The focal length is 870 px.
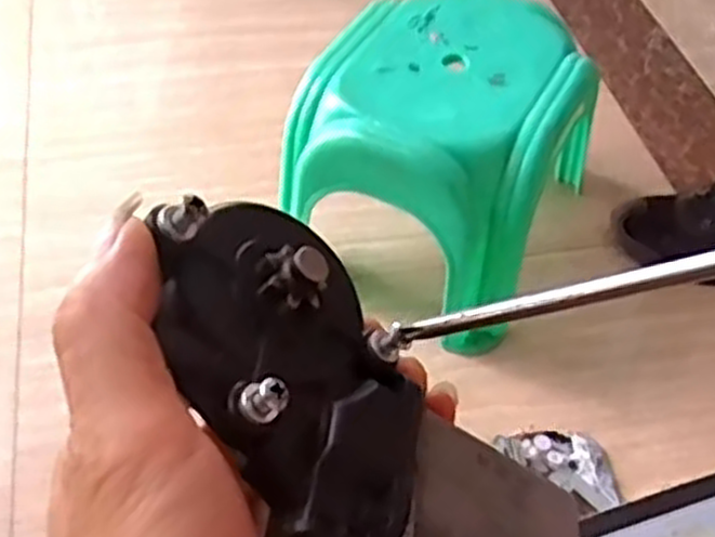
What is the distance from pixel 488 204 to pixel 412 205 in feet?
0.235

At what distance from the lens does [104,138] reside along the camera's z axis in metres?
1.131

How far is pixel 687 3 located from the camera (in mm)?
1720

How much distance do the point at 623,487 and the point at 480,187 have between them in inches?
12.57

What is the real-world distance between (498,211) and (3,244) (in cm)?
57.6

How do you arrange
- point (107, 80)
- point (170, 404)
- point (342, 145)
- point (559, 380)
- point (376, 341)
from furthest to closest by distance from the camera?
point (107, 80)
point (559, 380)
point (342, 145)
point (376, 341)
point (170, 404)

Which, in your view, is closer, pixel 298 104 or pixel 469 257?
pixel 469 257

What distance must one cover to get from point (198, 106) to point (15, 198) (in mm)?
263

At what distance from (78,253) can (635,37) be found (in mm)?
858

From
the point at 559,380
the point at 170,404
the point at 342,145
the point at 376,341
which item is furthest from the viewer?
the point at 559,380

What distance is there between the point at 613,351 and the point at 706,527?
0.296 meters

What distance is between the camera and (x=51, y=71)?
1.245m

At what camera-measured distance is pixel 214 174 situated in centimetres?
104.3

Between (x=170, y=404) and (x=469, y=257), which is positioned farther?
(x=469, y=257)

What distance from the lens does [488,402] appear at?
0.892 m

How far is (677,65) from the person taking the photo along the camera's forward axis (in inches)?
49.97

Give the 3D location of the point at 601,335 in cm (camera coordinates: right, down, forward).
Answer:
(27.2, 7.4, 94.8)

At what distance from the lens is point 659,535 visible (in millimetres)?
664

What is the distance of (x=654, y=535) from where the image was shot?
664 mm

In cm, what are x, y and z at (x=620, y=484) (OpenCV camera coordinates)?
(25.5, 21.0, 81.9)

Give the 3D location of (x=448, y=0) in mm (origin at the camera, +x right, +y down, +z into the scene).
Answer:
(99, -287, 951)

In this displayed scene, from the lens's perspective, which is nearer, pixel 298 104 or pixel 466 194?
pixel 466 194

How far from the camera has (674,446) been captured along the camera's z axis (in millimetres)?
865
